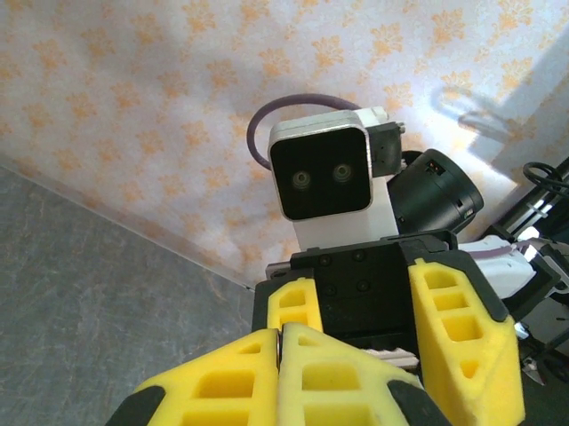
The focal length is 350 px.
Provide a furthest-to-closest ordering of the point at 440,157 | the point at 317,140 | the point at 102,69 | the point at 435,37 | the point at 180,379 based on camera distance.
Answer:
the point at 102,69
the point at 435,37
the point at 440,157
the point at 317,140
the point at 180,379

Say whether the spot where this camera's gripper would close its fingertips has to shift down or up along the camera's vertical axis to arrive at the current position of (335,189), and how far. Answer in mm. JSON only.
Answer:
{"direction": "up", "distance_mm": 46}

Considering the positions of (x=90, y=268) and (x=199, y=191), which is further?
(x=199, y=191)

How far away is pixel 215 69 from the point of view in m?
0.610

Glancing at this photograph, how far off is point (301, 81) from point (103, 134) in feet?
1.311

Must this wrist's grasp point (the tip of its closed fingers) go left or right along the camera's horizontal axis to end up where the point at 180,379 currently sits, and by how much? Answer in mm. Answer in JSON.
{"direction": "left", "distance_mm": 20}

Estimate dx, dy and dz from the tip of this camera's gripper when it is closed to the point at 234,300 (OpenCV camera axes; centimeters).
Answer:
(-9.2, 13.7, 59.7)

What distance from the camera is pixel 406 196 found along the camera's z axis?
24.0 centimetres

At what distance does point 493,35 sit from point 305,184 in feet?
1.889

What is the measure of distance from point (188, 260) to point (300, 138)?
61.3cm

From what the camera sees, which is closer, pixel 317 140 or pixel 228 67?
pixel 317 140

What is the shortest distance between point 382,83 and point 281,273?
52.0 cm

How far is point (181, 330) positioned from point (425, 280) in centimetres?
51.8

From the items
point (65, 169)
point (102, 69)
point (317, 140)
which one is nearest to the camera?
point (317, 140)

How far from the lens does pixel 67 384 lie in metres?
0.430

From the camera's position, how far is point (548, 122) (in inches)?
23.72

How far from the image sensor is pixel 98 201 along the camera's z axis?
2.472 ft

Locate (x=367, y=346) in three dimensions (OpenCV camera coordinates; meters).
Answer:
(0.042, 0.064, 0.168)

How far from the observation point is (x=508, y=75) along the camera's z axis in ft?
1.882

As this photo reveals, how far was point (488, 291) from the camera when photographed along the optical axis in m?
0.125

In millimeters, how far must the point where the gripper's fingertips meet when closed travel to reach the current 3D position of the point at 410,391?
40

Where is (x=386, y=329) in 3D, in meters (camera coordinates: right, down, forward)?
(0.051, 0.056, 0.169)

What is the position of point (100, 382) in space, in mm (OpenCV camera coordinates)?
(-234, 220, 450)

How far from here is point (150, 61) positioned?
2.010 feet

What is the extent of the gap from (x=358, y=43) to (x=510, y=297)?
438 millimetres

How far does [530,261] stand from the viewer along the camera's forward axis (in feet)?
1.281

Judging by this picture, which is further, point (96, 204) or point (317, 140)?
point (96, 204)
